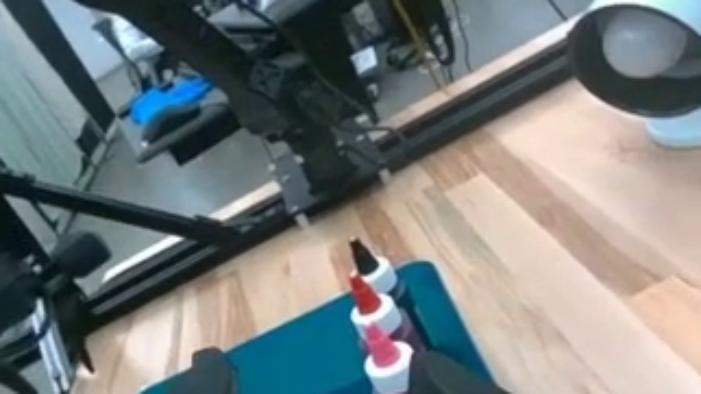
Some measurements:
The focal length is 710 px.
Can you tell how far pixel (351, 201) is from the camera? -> 0.819 meters.
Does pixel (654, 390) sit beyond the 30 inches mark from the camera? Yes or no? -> No.
